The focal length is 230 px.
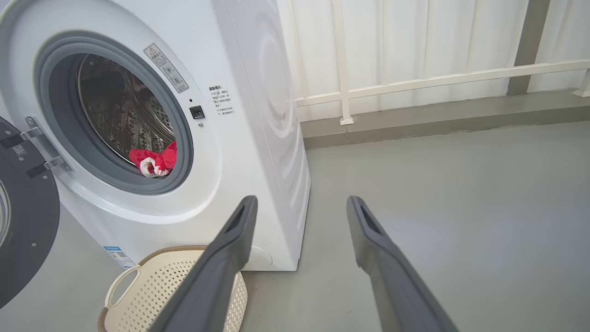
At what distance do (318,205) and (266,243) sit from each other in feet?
1.181

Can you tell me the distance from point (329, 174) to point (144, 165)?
722mm

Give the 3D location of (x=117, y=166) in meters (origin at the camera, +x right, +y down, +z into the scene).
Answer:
(-0.452, -0.045, 0.580)

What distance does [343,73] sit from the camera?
1.186 metres

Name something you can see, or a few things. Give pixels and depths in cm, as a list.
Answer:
- low grey kerb (437, 115): 115.0 cm
- big white front-loading washing machine (257, 115): 42.7 cm
- white barred railing (416, 84): 117.8 cm

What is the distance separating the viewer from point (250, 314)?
1.882 ft

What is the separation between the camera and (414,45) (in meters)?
1.102

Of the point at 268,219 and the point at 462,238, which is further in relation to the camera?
the point at 462,238

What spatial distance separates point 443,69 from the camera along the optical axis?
44.34 inches

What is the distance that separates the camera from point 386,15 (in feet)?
3.456

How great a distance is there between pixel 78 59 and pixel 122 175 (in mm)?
263

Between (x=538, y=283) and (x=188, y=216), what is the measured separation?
83.2 centimetres

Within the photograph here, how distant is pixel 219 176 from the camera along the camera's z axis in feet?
1.529

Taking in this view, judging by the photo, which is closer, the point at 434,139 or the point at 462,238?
the point at 462,238

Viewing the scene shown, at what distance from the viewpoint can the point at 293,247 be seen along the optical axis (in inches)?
24.08

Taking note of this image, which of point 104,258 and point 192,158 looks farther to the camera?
point 104,258

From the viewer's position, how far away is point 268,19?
21.50 inches

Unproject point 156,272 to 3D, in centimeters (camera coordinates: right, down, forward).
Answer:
(-37.8, 24.8, 62.5)
